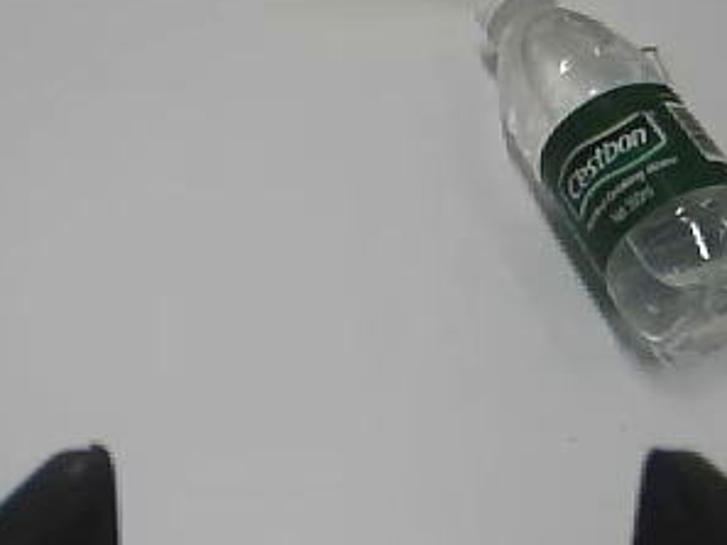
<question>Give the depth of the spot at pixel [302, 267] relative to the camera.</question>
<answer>Depth: 0.450m.</answer>
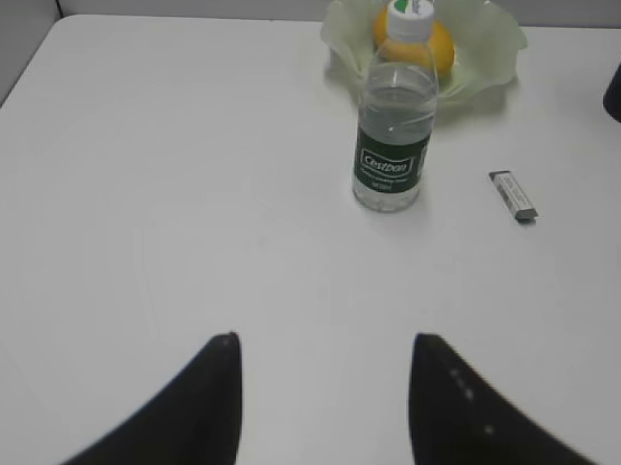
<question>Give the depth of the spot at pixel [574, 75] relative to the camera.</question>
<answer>Depth: 0.622m.</answer>
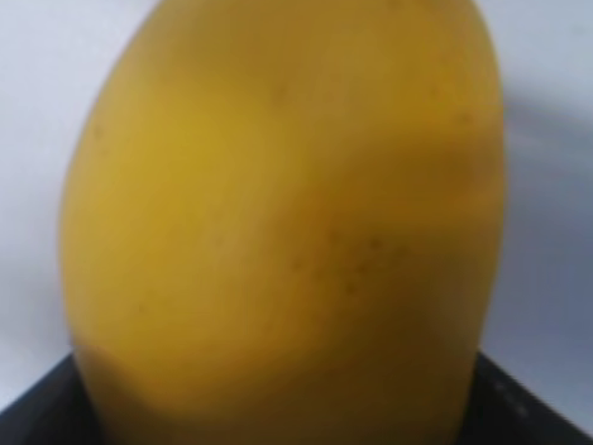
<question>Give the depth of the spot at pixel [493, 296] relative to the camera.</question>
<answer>Depth: 0.132m.</answer>
